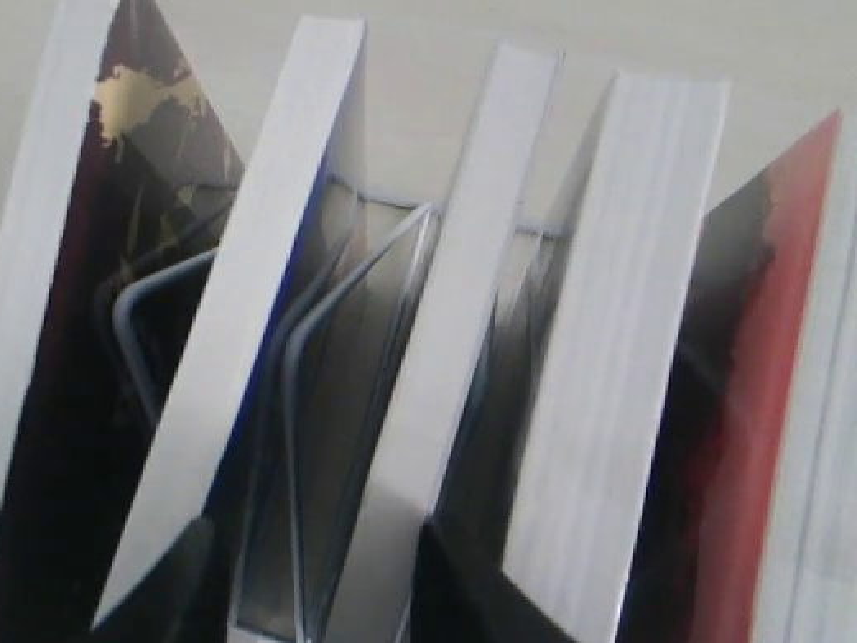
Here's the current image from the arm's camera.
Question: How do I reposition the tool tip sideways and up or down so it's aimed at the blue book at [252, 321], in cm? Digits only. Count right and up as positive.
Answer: [-1.2, 3.0]

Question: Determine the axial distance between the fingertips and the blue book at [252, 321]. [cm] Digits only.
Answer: 3.0

